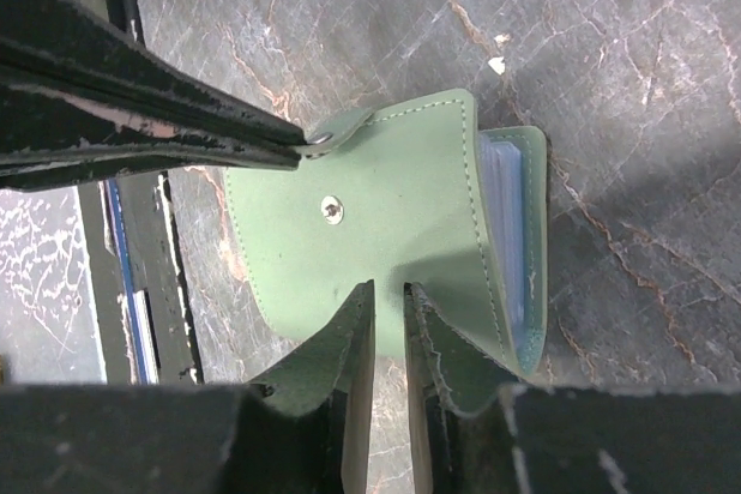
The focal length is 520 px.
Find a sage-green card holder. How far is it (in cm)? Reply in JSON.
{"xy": [373, 215], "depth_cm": 15.6}
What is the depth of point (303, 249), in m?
0.18
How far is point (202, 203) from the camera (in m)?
0.27
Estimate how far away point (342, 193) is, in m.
0.16
